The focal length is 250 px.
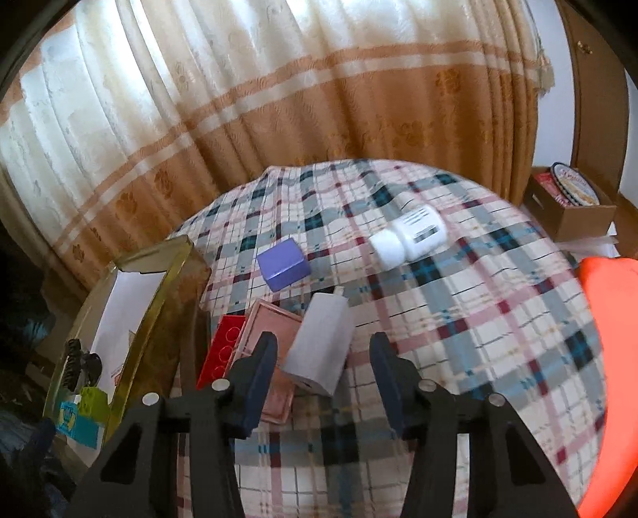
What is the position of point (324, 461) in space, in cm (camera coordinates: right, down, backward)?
(0.2, 10.5, -10.8)

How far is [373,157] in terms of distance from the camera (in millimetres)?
509

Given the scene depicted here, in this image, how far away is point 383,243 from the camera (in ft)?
0.562

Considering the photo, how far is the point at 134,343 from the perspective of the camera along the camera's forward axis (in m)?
0.142

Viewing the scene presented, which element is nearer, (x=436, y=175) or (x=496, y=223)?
(x=496, y=223)

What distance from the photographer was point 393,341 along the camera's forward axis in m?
0.147

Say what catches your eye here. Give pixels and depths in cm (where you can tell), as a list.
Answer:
- plaid cloth (459, 319): 13.7 cm
- pink case (287, 338)

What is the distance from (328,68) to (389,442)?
23.05 inches

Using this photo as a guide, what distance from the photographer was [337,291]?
0.189 meters

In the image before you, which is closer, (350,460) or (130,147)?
(350,460)

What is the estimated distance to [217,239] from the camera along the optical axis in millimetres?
297

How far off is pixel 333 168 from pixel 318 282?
198mm

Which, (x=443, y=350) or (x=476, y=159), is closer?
(x=443, y=350)

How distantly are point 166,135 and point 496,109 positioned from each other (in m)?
0.821

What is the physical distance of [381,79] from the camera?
0.422m

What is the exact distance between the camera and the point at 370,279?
18.7 cm

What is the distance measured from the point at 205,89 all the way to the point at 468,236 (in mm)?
548

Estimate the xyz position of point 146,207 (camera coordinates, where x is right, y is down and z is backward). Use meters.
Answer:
(-0.537, -0.207, -0.593)
